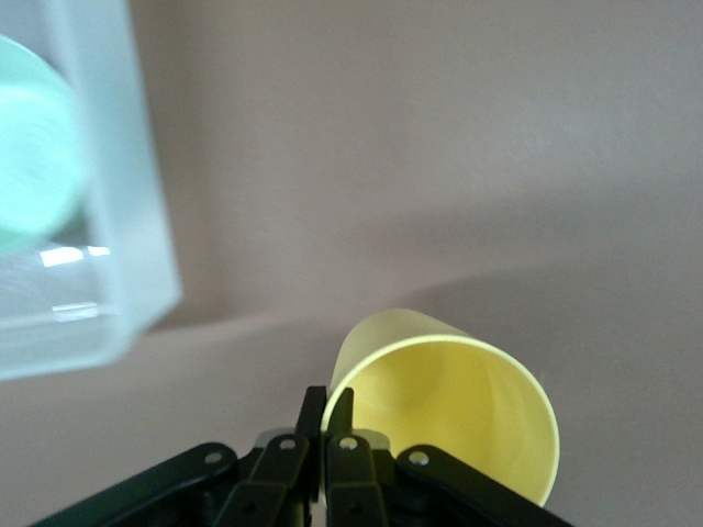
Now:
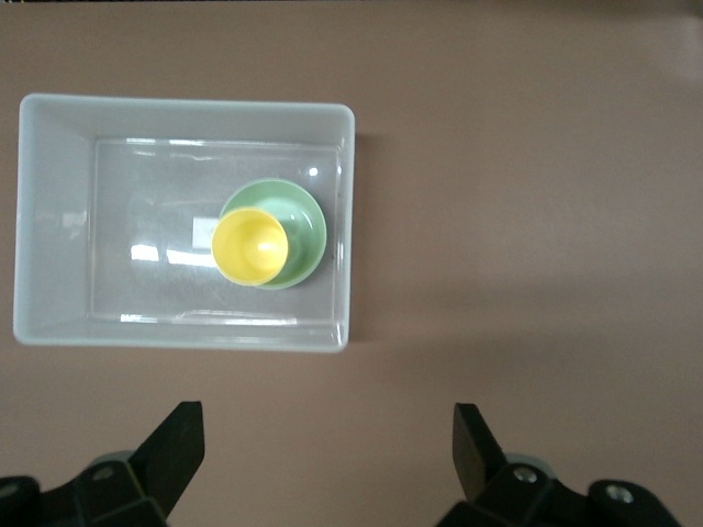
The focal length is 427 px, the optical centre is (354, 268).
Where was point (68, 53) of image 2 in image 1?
out of view
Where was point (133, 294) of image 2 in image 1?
out of view
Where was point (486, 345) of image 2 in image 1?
[445, 286]
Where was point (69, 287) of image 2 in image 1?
out of view
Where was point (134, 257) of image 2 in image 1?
out of view
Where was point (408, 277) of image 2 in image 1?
[283, 188]
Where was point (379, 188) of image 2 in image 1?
[198, 30]
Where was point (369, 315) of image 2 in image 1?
[227, 270]
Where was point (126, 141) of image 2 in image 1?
out of view
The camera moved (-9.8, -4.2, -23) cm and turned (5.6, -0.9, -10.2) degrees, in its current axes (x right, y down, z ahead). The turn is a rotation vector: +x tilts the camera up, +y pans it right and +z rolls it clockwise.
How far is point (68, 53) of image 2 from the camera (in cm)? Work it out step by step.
Same point in image 1: out of view, so can't triangulate
Estimated depth ≈ 49.7 cm
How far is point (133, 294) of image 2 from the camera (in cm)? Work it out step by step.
Same point in image 1: out of view, so can't triangulate
Estimated depth ≈ 50.2 cm
